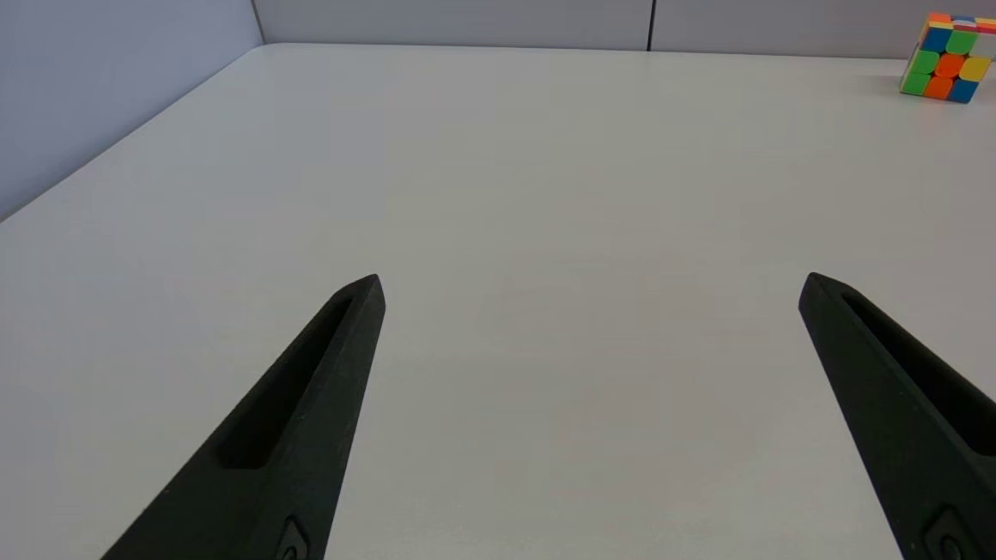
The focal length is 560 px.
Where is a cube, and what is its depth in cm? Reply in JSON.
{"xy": [956, 50], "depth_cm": 46.7}
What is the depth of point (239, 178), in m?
0.356
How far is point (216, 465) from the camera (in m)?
0.071
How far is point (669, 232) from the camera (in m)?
0.319
